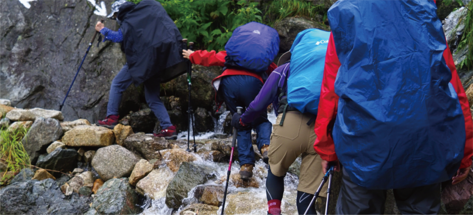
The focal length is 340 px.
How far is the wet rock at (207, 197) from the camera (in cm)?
439.1
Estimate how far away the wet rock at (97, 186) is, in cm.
569.9
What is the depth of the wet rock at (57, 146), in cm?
601.2
